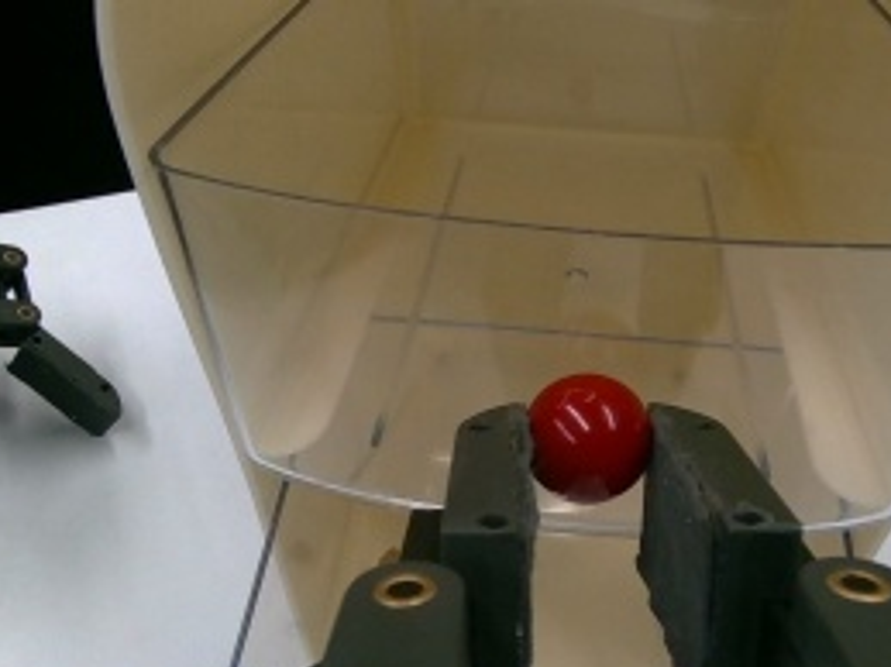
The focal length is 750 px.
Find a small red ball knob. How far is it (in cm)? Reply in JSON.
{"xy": [593, 434], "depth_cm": 10.2}
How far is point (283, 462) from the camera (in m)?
0.136
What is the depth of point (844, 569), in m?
0.072
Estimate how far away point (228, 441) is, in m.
0.285
